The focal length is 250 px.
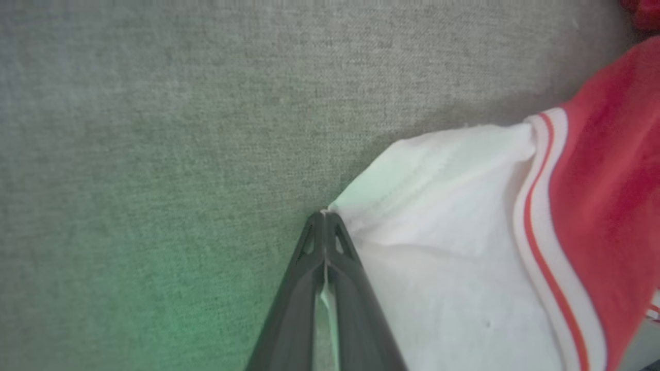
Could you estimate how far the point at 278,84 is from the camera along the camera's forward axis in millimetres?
100

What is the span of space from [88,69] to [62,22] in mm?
19

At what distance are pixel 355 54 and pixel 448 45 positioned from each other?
4.4 centimetres

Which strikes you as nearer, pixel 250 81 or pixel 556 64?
pixel 250 81

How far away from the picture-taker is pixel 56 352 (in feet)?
0.311

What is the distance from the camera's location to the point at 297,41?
10.0 centimetres

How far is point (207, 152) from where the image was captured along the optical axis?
97 mm

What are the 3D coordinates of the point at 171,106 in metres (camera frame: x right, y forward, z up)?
(-0.059, 0.093, 0.027)

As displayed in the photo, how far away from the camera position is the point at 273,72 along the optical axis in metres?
0.099

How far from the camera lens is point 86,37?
0.284ft

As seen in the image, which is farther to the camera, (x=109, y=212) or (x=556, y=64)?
(x=556, y=64)

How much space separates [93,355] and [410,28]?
0.628 feet

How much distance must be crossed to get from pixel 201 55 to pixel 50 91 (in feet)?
0.182

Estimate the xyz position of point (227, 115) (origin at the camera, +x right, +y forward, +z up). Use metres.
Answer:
(-0.039, 0.097, 0.024)

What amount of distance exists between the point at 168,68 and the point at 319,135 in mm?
62

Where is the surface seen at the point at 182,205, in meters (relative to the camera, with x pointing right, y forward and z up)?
(-0.056, 0.096, -0.010)

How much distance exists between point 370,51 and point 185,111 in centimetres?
7.8

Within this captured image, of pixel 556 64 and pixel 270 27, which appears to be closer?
pixel 270 27

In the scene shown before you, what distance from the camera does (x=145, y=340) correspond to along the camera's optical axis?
0.099 metres

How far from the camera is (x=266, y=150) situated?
101 mm

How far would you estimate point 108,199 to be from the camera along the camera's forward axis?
0.301ft
